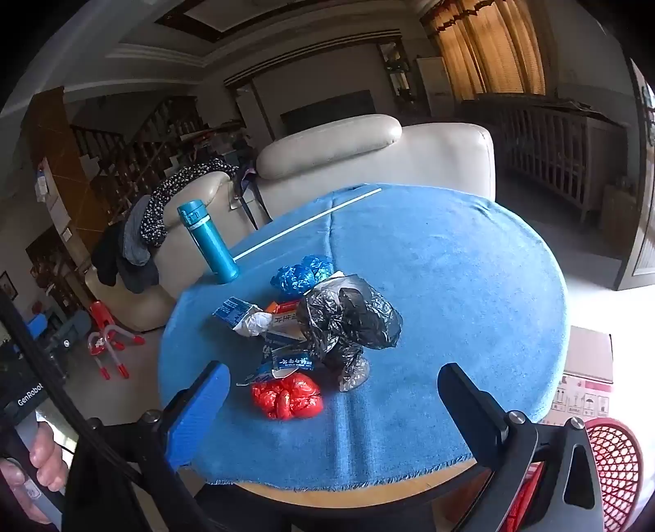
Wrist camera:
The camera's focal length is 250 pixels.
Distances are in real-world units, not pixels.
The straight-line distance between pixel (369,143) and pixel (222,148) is 312.7 centimetres.
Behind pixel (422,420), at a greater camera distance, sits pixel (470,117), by 244.6 centimetres.
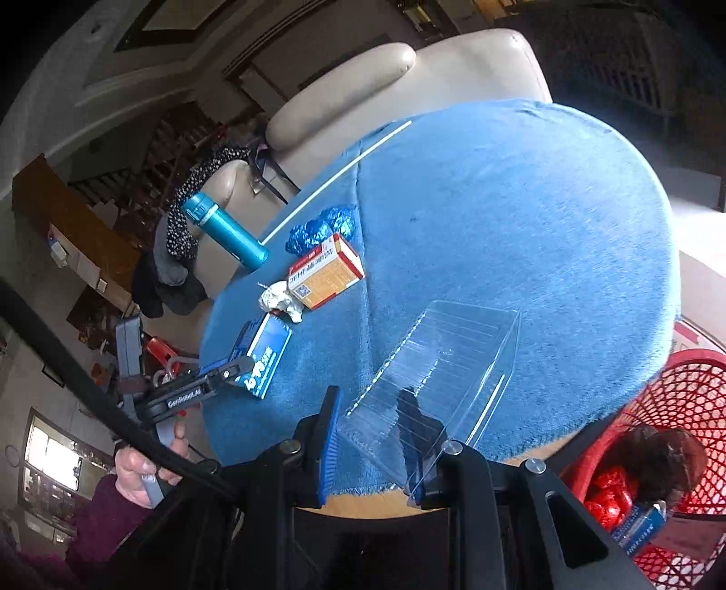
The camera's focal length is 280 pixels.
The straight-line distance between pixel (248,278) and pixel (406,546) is 59.2 centimetres.
